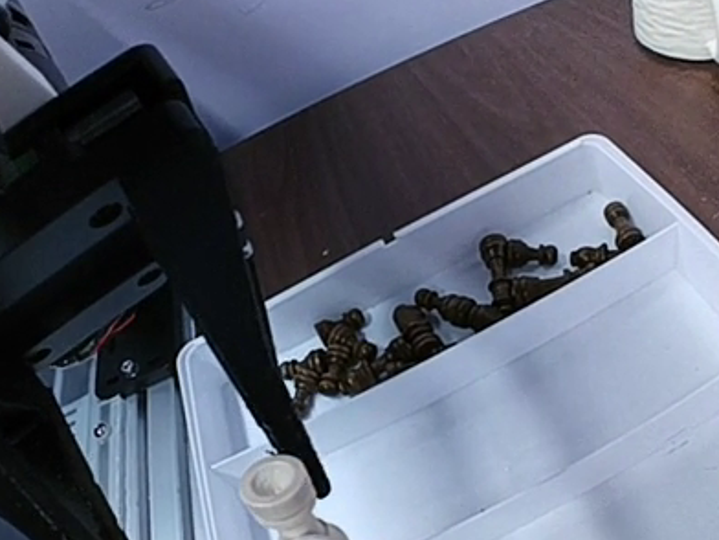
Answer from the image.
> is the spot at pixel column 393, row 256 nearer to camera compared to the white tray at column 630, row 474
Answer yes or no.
no
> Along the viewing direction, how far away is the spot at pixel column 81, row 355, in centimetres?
43.3 centimeters
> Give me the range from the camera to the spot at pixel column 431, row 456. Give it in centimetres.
28.5 centimeters
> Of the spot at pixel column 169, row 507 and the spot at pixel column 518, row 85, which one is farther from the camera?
the spot at pixel column 518, row 85
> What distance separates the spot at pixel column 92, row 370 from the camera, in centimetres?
42.1 centimeters
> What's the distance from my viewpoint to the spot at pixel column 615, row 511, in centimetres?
23.4 centimeters
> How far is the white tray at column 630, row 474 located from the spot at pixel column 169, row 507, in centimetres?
24.0 centimeters
